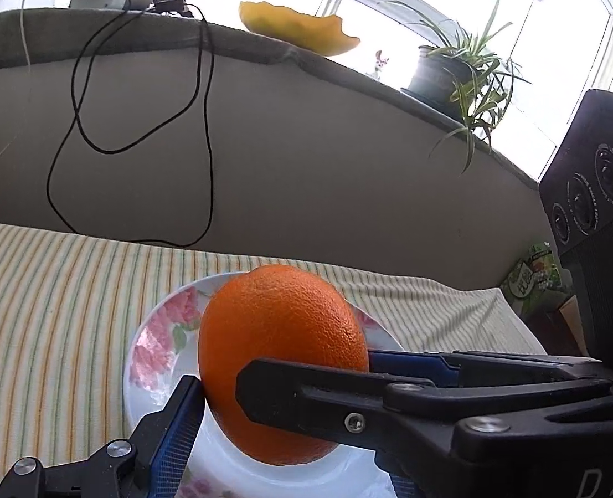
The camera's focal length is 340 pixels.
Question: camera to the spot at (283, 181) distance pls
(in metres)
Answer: 0.49m

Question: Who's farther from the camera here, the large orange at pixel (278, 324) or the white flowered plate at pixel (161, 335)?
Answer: the white flowered plate

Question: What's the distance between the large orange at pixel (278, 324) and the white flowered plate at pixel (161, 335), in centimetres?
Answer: 10cm

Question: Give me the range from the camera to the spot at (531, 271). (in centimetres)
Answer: 73cm

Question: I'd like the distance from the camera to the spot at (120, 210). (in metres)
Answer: 0.44m

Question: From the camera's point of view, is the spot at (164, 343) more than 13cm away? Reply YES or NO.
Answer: YES

